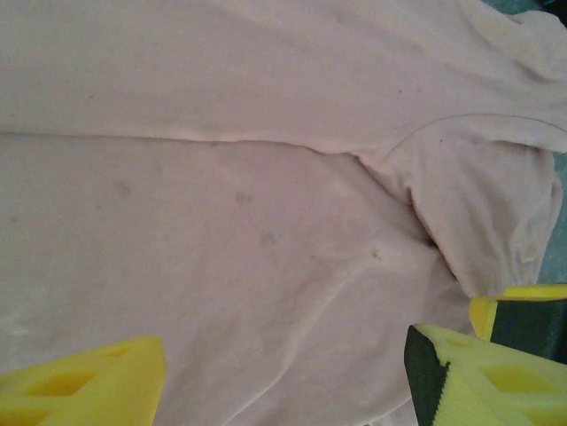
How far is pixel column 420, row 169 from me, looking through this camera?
27.5 centimetres

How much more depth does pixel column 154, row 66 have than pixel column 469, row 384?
11.2 centimetres

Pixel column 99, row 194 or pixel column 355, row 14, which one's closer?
pixel column 99, row 194

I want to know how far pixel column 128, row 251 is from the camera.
18.0 centimetres

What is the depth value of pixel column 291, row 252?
22.7 centimetres

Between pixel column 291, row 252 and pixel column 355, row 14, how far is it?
16.4 centimetres

